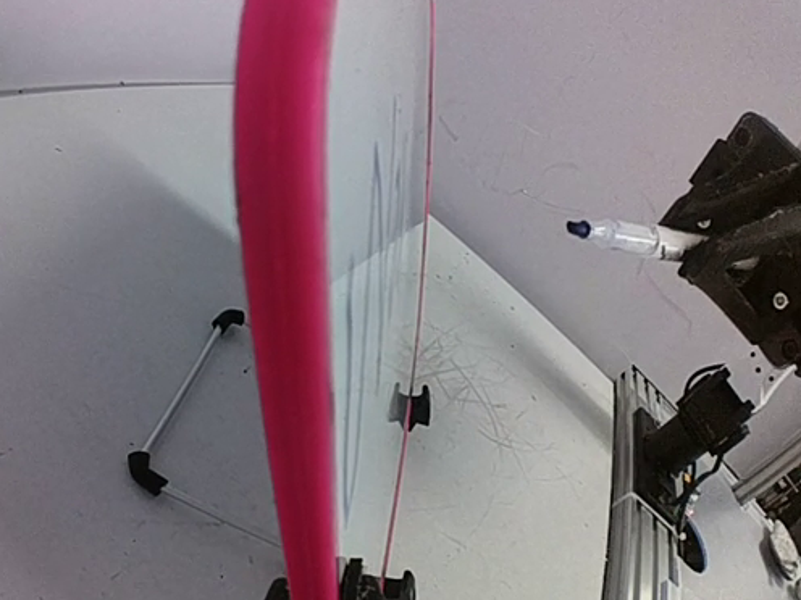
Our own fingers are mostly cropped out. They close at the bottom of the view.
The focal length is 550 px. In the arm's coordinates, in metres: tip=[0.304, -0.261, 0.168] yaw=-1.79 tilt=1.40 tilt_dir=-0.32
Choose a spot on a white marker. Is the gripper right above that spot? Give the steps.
White marker: at (653, 241)
Spot straight below the gripper: below the image
Error right in the image ≈ 0.062 m
Error up in the image ≈ 0.076 m
Image right, in the arm's axes = (cos(yaw), sin(yaw)) = (cos(-1.79), sin(-1.79)) = (-0.217, -0.976)
Image up, in the arm's axes = (-sin(yaw), cos(yaw)) = (0.976, -0.217)
Move = error right × image right + error up × image up = 0.062 × (-0.217, -0.976) + 0.076 × (0.976, -0.217) = (0.061, -0.077) m
Target = tip + move = (0.304, -0.261) + (0.061, -0.077) = (0.365, -0.338) m
Length of the move = √(0.061² + (-0.077)²) = 0.098 m
Lined up (within 0.02 m)? 0.098 ≥ 0.02, so no
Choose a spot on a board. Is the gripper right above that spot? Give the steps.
Board: at (312, 236)
Spot straight below the gripper: below the image
Error right in the image ≈ -0.039 m
Error up in the image ≈ -0.006 m (as if seen from straight overhead; perspective puts the point's pixel above the landing spot)
Image right, in the arm's axes = (cos(yaw), sin(yaw)) = (cos(-1.79), sin(-1.79)) = (-0.217, -0.976)
Image up, in the arm's axes = (-sin(yaw), cos(yaw)) = (0.976, -0.217)
Move = error right × image right + error up × image up = -0.039 × (-0.217, -0.976) + (-0.006) × (0.976, -0.217) = (0.003, 0.039) m
Target = tip + move = (0.304, -0.261) + (0.003, 0.039) = (0.307, -0.222) m
Length of the move = √(0.003² + 0.039²) = 0.039 m
Lined up (within 0.02 m)? 0.039 ≥ 0.02, so no
